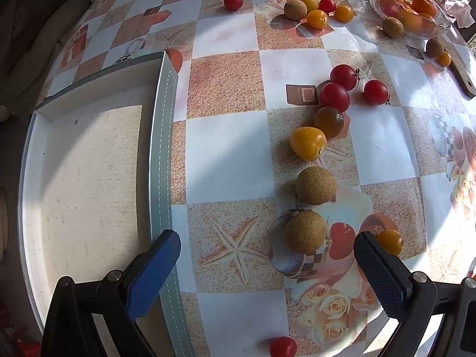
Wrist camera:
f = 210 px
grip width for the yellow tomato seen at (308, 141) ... 2.3 cm
